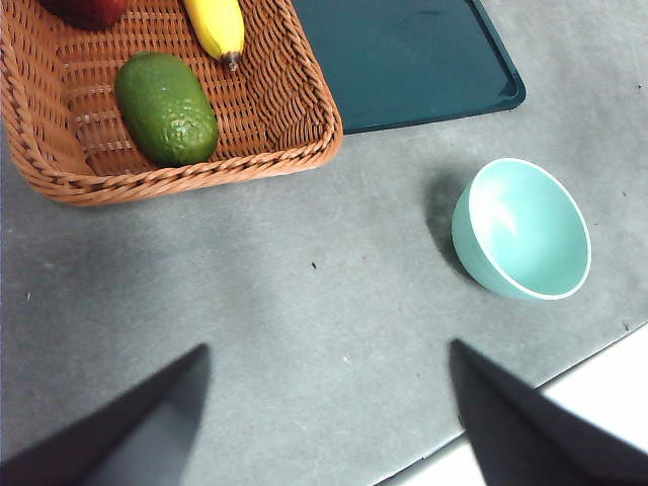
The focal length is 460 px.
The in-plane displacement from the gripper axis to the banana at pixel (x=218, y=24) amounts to 82 millimeters left and 102 millimeters up.
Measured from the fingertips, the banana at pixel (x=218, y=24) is 290 millimeters away.
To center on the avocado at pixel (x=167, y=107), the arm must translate left.
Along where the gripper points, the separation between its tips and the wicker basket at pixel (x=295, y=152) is 196 millimeters.
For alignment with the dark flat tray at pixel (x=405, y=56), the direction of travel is right.
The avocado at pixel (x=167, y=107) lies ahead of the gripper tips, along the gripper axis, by 181 millimeters.
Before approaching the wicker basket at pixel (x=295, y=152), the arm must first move 25 millimeters left and 22 millimeters up.
